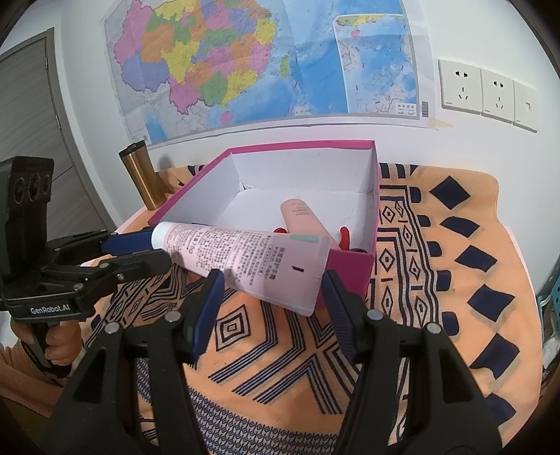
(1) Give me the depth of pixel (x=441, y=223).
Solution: Roughly 27.7 cm
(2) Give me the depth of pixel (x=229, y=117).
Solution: Roughly 44.7 cm
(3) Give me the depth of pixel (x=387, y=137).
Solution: Roughly 32.6 cm
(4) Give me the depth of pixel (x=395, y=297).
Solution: Roughly 21.0 cm
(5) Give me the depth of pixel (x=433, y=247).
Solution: Roughly 24.8 cm
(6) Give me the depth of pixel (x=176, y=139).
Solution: Roughly 56.4 cm
